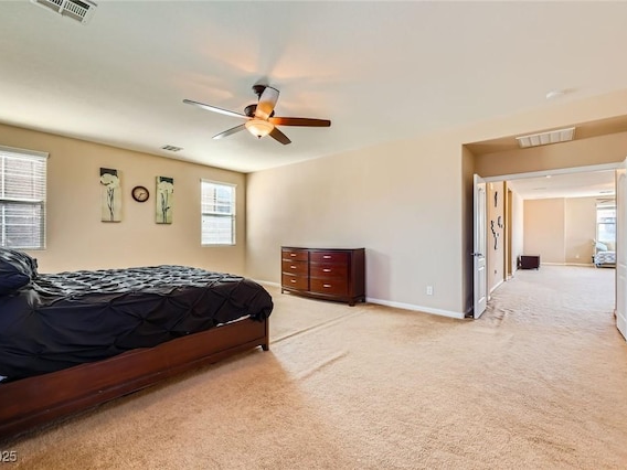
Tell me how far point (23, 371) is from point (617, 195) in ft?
19.2

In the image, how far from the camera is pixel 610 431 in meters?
1.79

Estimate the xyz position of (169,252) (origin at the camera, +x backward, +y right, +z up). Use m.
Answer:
(-5.68, -2.70, -0.32)

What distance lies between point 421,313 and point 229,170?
4.83 m

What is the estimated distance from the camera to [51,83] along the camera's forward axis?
2.87 m

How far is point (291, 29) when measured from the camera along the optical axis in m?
2.14

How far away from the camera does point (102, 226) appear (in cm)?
479

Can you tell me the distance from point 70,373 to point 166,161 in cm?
457

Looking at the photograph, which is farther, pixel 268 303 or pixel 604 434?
pixel 268 303

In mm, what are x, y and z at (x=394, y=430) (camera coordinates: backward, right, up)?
(-1802, 473, -1147)

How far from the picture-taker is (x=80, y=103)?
10.9 ft

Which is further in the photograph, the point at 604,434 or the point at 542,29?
the point at 542,29

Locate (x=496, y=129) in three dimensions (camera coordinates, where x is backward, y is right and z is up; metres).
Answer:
(-3.83, 2.25, 1.30)

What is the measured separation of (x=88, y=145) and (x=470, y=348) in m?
5.83

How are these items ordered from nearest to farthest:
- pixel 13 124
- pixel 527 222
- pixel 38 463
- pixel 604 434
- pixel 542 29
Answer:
pixel 38 463, pixel 604 434, pixel 542 29, pixel 13 124, pixel 527 222

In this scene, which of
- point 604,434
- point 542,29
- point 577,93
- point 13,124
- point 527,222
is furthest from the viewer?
point 527,222

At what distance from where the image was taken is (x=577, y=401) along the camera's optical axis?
2113 millimetres

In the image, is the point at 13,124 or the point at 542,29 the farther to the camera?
the point at 13,124

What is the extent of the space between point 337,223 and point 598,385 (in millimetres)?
3850

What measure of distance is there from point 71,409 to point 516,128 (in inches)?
192

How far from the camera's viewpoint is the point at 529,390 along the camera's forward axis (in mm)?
2269

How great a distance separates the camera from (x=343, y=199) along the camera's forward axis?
17.7 feet

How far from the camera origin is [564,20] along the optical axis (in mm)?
2098
